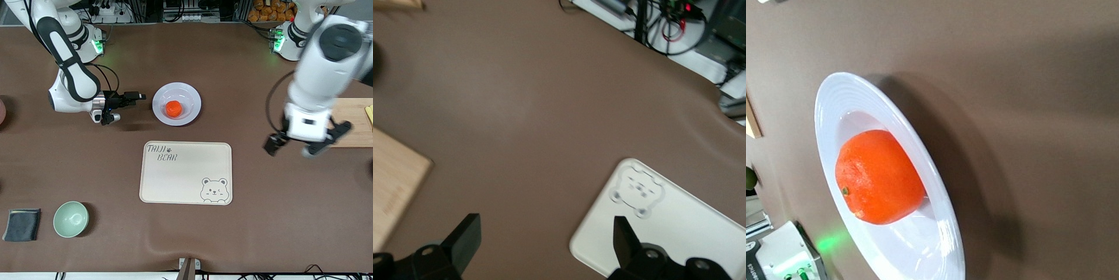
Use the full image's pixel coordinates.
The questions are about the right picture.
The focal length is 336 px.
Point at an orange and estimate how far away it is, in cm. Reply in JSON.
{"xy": [878, 175], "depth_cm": 23.9}
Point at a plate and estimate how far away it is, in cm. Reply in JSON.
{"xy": [926, 273], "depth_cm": 29.1}
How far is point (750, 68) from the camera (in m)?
0.599
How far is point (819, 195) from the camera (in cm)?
56.6
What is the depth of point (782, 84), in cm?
48.2
